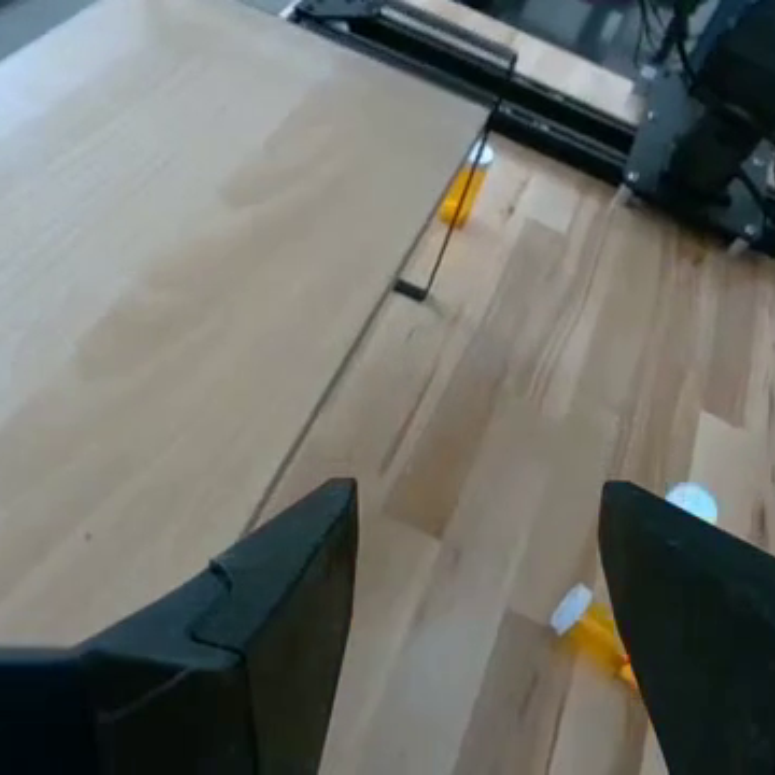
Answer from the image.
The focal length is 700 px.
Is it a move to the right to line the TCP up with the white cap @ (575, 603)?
yes

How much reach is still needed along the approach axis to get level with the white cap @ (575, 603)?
about 20.7 centimeters

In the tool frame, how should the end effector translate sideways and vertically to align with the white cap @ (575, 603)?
right: 6.6 centimeters; down: 17.2 centimeters

